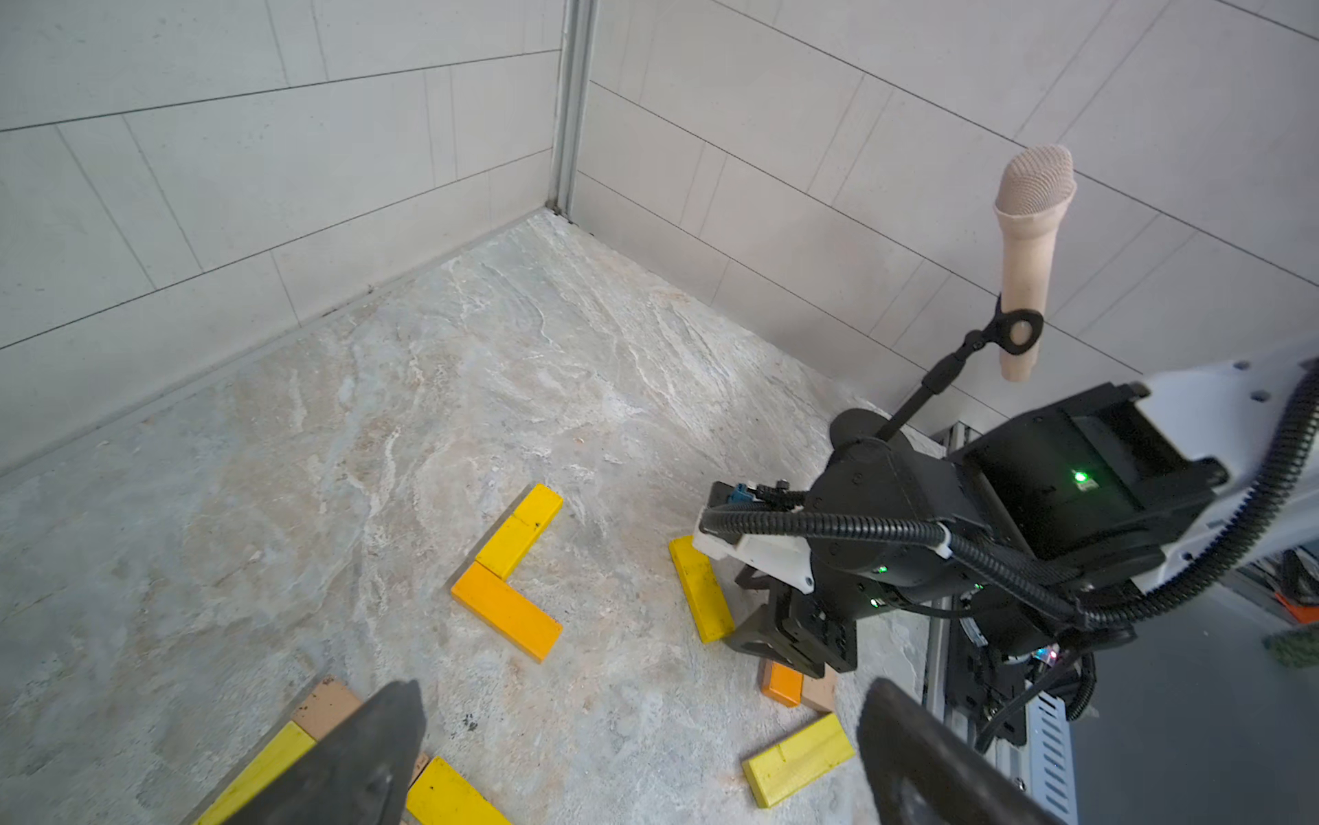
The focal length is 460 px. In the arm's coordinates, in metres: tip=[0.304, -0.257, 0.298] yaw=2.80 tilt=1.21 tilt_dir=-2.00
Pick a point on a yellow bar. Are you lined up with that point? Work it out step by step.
Yellow bar: pixel (446, 800)
Where the gripper would land if it went straight down: (542, 815)
Error right in the picture ≈ -0.060 m
Error up in the picture ≈ 0.005 m
Picture right, in the arm's axes = (cos(yaw), sin(yaw)) = (cos(2.80), sin(2.80)) = (-0.942, 0.335)
Picture up, in the arm's axes = (-sin(yaw), cos(yaw)) = (-0.335, -0.942)
Move = error right * picture right + error up * picture up = -0.060 * (-0.942, 0.335) + 0.005 * (-0.335, -0.942) = (0.055, -0.025) m
Goal = tip + move = (0.304, -0.257) + (0.055, -0.025) = (0.359, -0.282) m
Distance to move = sqrt(0.055^2 + (-0.025)^2) = 0.060 m
Lined up (within 0.02 m)? 0.060 >= 0.02, so no
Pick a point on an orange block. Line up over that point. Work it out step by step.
Orange block: pixel (483, 591)
Where the gripper would land if it went straight down: (542, 815)
Error right in the picture ≈ -0.065 m
Error up in the picture ≈ 0.128 m
Picture right, in the arm's axes = (cos(yaw), sin(yaw)) = (cos(2.80), sin(2.80)) = (-0.942, 0.335)
Picture up, in the arm's axes = (-sin(yaw), cos(yaw)) = (-0.335, -0.942)
Move = error right * picture right + error up * picture up = -0.065 * (-0.942, 0.335) + 0.128 * (-0.335, -0.942) = (0.018, -0.142) m
Goal = tip + move = (0.304, -0.257) + (0.018, -0.142) = (0.322, -0.399) m
Distance to move = sqrt(0.018^2 + (-0.142)^2) = 0.143 m
Lined up before moving (within 0.02 m)? 0.143 >= 0.02, so no
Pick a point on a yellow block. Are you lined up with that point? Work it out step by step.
Yellow block: pixel (813, 751)
Where the gripper would land if it went straight down: (542, 815)
Error right in the picture ≈ 0.203 m
Error up in the picture ≈ 0.039 m
Picture right, in the arm's axes = (cos(yaw), sin(yaw)) = (cos(2.80), sin(2.80)) = (-0.942, 0.335)
Picture up, in the arm's axes = (-sin(yaw), cos(yaw)) = (-0.335, -0.942)
Move = error right * picture right + error up * picture up = 0.203 * (-0.942, 0.335) + 0.039 * (-0.335, -0.942) = (-0.204, 0.031) m
Goal = tip + move = (0.304, -0.257) + (-0.204, 0.031) = (0.100, -0.226) m
Distance to move = sqrt((-0.204)^2 + 0.031^2) = 0.206 m
Lined up (within 0.02 m)? 0.206 >= 0.02, so no
